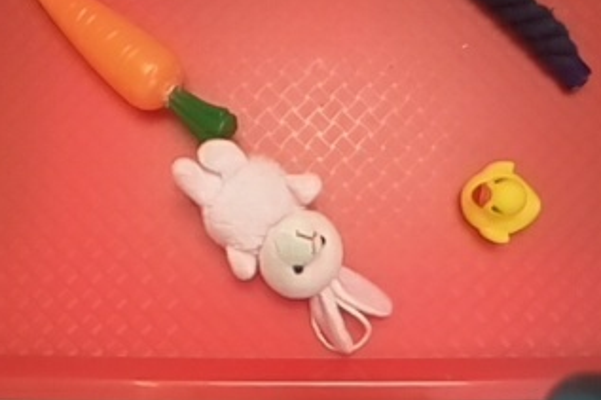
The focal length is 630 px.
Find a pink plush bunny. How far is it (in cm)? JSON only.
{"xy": [277, 237], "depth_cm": 25.5}
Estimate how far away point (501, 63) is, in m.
0.294
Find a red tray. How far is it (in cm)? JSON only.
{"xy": [21, 292], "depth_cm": 28.2}
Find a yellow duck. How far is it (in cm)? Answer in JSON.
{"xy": [501, 200], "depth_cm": 26.3}
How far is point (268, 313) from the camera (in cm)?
28.3
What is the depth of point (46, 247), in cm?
28.3
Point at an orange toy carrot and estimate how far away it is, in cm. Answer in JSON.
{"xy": [112, 52], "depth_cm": 26.7}
